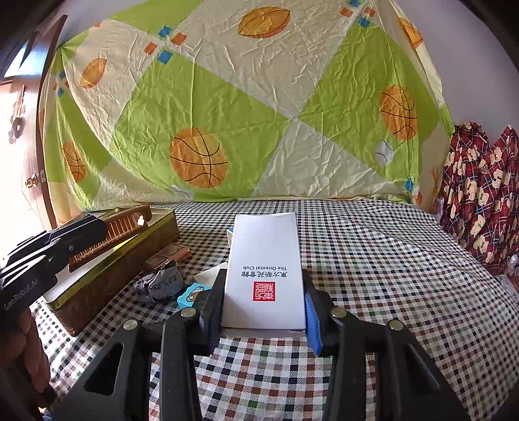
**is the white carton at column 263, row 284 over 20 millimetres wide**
yes

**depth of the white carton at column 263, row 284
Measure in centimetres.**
Roughly 9.8 centimetres.

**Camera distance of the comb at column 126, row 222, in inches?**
6.0 inches from the camera.

